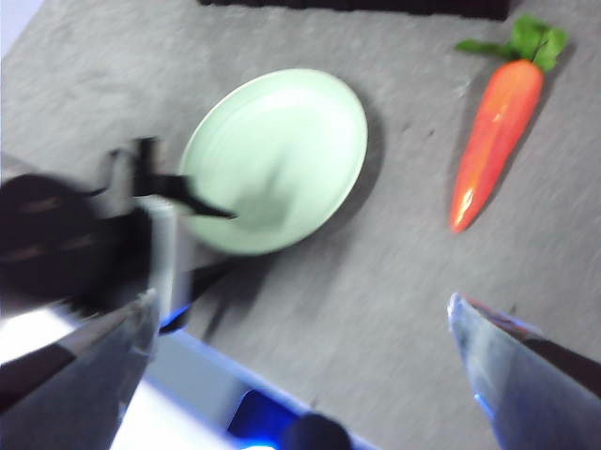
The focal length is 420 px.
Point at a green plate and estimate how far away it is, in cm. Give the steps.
Pixel: (274, 157)
Endpoints: (197, 236), (347, 86)
Size in pixels = sqrt((347 - 197)**2 + (236 - 86)**2) = 212 px
True size ~ 20.7 cm
Depth = focal length * true size / size in pixels = 420 * 20.7 / 212 = 41.0 cm
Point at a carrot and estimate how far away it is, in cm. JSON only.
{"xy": [512, 94], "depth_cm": 32.5}
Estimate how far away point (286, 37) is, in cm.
49.8
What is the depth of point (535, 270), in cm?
30.6
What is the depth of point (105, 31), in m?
0.650
